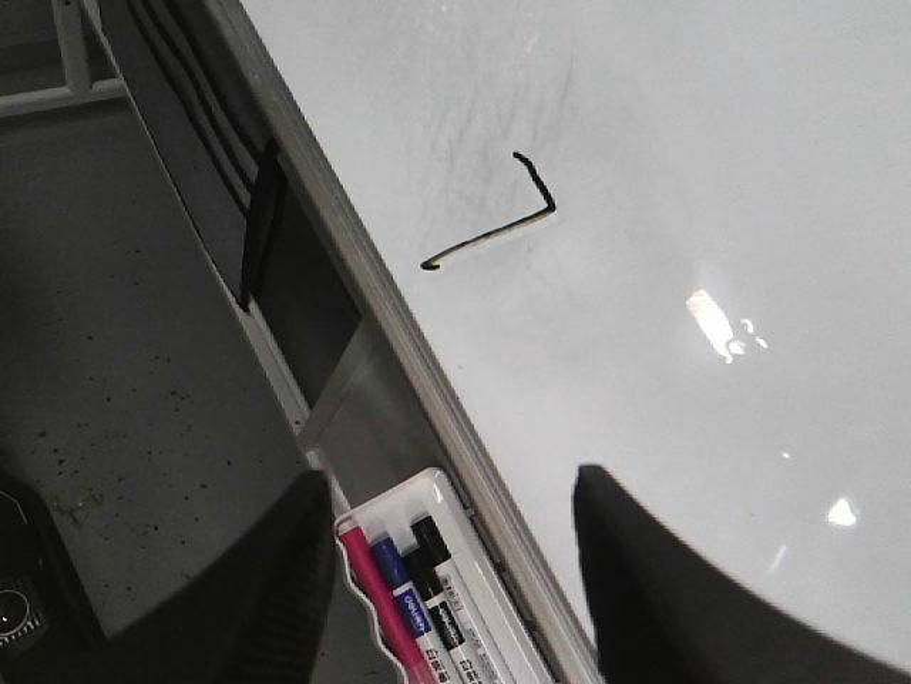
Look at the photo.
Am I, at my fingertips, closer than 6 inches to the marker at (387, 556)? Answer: No.
